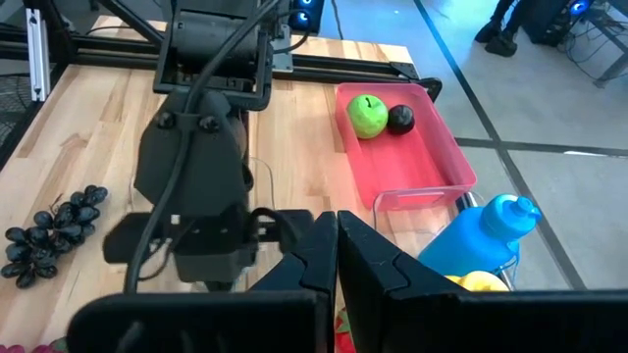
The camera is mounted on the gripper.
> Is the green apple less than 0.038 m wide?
Nope
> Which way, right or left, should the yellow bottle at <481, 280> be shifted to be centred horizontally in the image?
Left
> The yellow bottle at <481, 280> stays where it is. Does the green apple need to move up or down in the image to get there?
Down
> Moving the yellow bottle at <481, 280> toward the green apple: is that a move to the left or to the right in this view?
Left
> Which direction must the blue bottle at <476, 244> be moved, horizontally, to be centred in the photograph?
Left
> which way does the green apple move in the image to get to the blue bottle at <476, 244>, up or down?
Down
